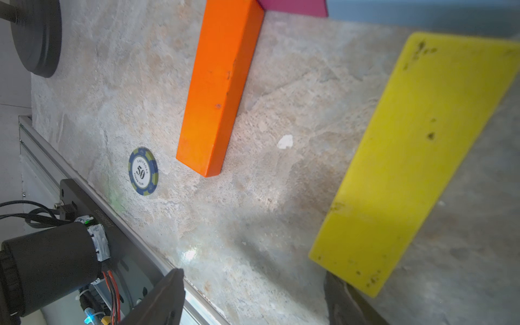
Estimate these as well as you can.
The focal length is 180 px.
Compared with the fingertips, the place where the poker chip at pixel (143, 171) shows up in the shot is higher.
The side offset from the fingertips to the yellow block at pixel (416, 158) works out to 5.7 centimetres to the right.
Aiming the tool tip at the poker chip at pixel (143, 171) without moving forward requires 9.8 centimetres to the left and 1.5 centimetres up.
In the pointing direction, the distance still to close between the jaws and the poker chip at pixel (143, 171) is 8.2 centimetres.
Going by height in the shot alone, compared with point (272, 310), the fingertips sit higher.
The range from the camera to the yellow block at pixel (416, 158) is 6.4 centimetres.
